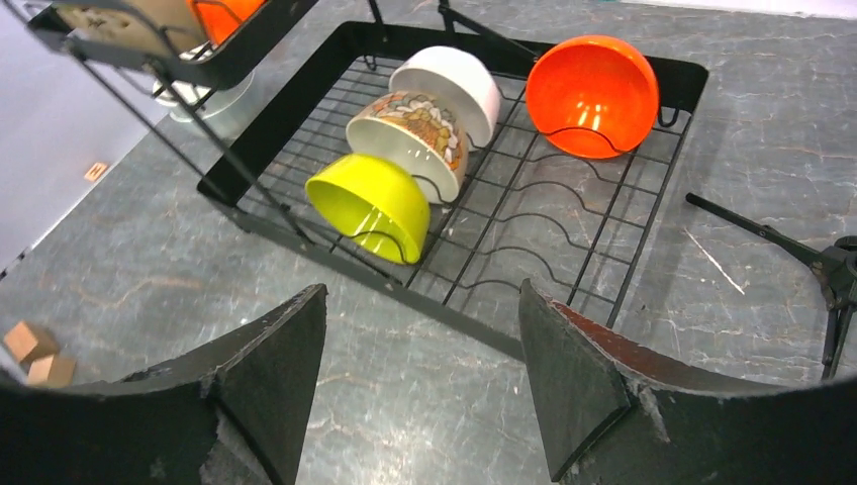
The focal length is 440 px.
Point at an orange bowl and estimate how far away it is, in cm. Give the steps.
Location: (590, 81)
Edge pixels: (527, 97), (658, 97)
Size in pixels = 658 - 527 = 131 px
True size ~ 10.9 cm
Depth = focal length * true size / size in pixels = 440 * 10.9 / 131 = 36.6 cm
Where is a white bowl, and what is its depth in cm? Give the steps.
Location: (442, 73)
Edge pixels: (409, 58), (498, 116)
Size in pixels = sqrt((498 - 409)**2 + (116 - 58)**2) = 106 px
True size ~ 9.2 cm
Depth = focal length * true size / size in pixels = 440 * 9.2 / 106 = 38.2 cm
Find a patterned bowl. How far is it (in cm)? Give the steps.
Location: (402, 130)
Edge pixels: (367, 106), (464, 171)
Size in pixels = sqrt((464 - 367)**2 + (171 - 106)**2) = 117 px
True size ~ 9.6 cm
Depth = focal length * true size / size in pixels = 440 * 9.6 / 117 = 36.1 cm
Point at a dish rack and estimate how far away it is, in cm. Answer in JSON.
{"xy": [549, 219], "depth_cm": 40.1}
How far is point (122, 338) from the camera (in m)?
0.46
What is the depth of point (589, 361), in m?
0.09
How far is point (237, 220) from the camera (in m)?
0.45
